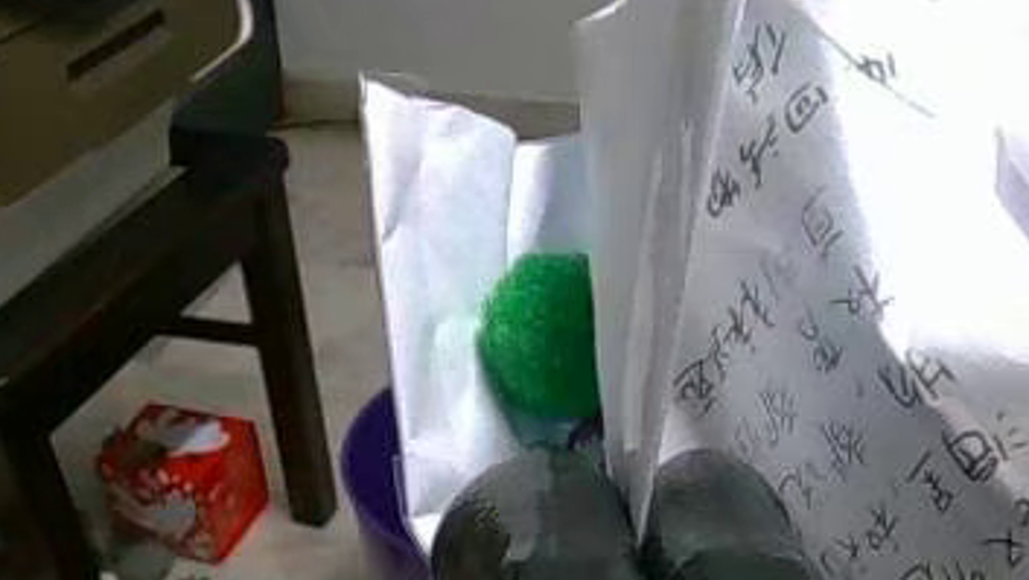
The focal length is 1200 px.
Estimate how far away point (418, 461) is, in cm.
11.7
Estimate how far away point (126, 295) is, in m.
0.907
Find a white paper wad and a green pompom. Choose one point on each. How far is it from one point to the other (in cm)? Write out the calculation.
White paper wad: at (902, 228), depth: about 10.3 cm
Green pompom: at (537, 316), depth: about 11.9 cm
Difference across the image: about 3.2 cm
Depth difference = 11.9 - 10.3 = 1.6 cm
Total distance = sqrt(difference across the image^2 + depth difference^2) = sqrt(3.2^2 + 1.6^2) = 3.6 cm
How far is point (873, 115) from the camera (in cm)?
10.5
